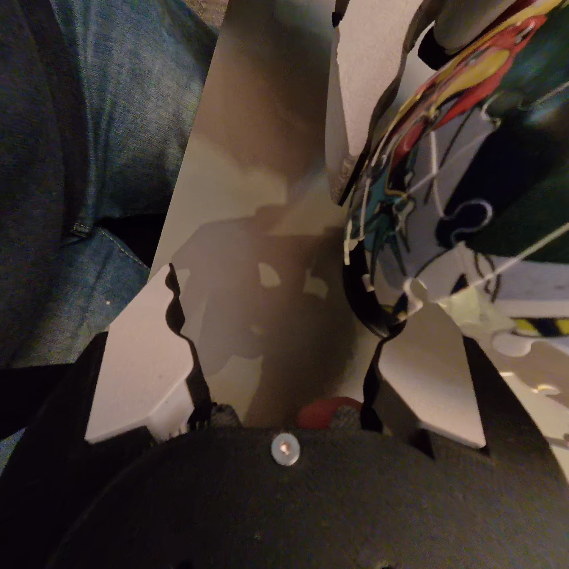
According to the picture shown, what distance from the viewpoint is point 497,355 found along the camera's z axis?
7.2cm

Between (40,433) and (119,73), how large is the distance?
26.1cm

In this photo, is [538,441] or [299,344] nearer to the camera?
[538,441]

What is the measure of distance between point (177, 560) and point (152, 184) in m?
0.28

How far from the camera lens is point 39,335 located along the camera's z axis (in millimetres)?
175

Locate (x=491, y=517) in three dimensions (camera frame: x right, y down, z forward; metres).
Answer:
(0.037, 0.042, 0.044)

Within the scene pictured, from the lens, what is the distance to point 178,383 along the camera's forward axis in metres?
0.07

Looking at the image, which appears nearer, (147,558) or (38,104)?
(147,558)

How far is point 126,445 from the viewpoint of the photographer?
0.175 feet

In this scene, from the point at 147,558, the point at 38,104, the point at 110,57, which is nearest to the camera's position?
the point at 147,558

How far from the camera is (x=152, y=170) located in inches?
9.28

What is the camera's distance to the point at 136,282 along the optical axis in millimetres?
227

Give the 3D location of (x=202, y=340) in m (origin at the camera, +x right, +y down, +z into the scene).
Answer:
(-0.048, 0.032, 0.138)

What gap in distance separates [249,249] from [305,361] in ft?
0.25

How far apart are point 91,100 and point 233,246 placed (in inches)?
7.02

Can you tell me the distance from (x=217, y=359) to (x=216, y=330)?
0.02m

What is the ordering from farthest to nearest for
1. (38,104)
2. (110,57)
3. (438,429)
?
1. (110,57)
2. (38,104)
3. (438,429)

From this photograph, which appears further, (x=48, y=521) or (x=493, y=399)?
(x=493, y=399)

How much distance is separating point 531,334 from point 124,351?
100 mm

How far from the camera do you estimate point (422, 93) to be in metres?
0.07

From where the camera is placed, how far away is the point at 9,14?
0.12 meters

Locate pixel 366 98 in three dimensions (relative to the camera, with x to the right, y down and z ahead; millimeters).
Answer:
(27, -61, 78)

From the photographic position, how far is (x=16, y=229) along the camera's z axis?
13.1cm
